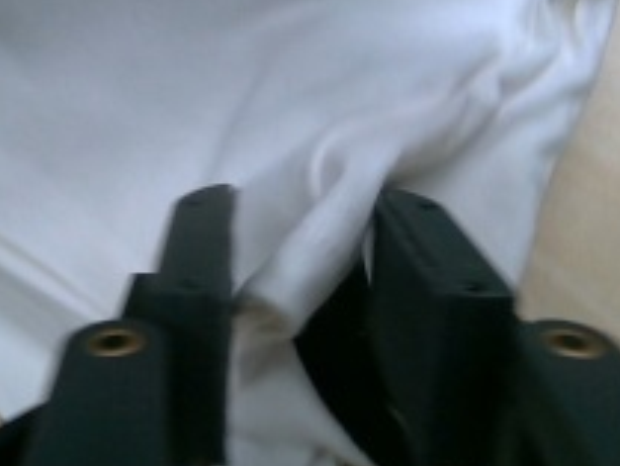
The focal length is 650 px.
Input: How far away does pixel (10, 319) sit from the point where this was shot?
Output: 13.3 cm
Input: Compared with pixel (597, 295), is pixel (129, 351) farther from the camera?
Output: No
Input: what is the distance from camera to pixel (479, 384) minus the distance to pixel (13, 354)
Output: -5.7 cm
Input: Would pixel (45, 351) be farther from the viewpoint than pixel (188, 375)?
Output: Yes
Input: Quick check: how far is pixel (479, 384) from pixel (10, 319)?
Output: 10.1 cm
